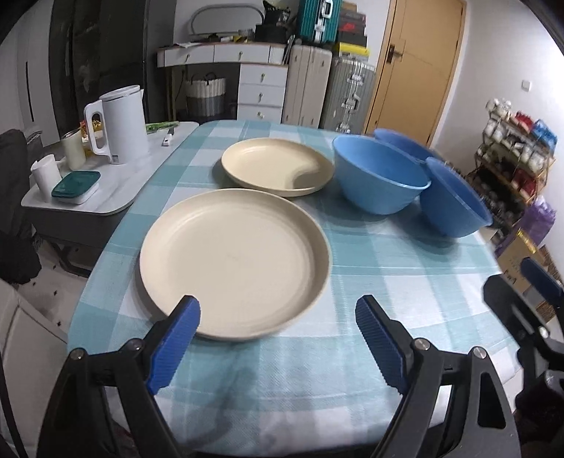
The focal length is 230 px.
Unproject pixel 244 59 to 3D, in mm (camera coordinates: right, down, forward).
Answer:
(-253, -1187, 1243)

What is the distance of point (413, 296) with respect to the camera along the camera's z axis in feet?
0.790

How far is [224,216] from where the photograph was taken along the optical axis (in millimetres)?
273

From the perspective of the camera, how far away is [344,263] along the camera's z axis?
0.873 feet

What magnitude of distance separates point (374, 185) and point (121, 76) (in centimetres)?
198.0

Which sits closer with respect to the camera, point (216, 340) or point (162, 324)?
point (162, 324)

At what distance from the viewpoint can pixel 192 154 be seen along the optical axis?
0.420 m

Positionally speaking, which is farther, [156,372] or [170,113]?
[170,113]

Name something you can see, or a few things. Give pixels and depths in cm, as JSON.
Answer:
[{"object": "checked table", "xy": [372, 286], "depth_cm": 24.6}]

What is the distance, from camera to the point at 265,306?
0.204 metres

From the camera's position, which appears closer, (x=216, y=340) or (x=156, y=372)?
(x=156, y=372)

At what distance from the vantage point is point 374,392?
15.5cm

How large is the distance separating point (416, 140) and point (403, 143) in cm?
220.6

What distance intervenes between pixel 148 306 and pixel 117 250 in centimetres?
9.6

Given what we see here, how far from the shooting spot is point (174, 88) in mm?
1518

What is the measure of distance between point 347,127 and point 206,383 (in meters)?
1.810

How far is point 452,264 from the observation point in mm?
291

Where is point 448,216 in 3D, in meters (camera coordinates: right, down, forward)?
(0.258, -0.022, 0.282)
